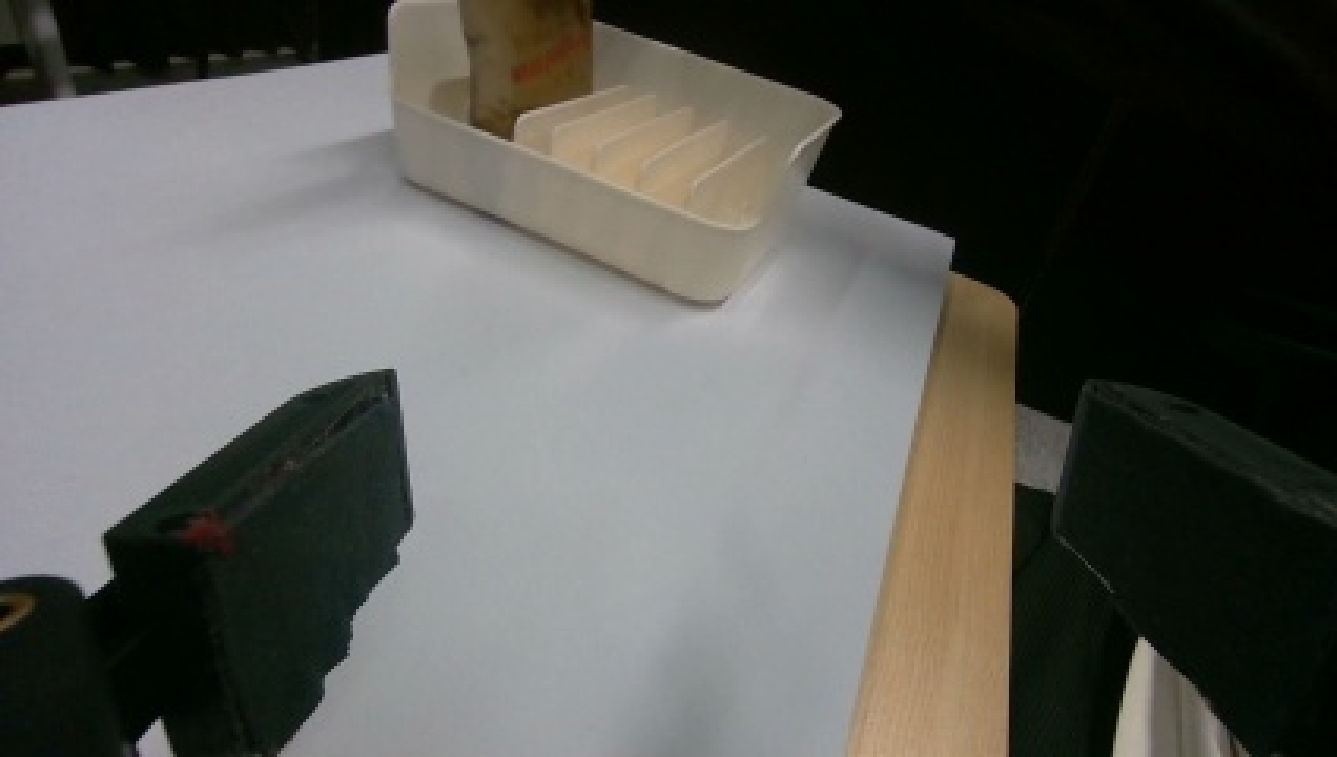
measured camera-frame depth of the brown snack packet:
14.2in
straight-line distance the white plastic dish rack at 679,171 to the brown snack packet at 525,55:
4.0in
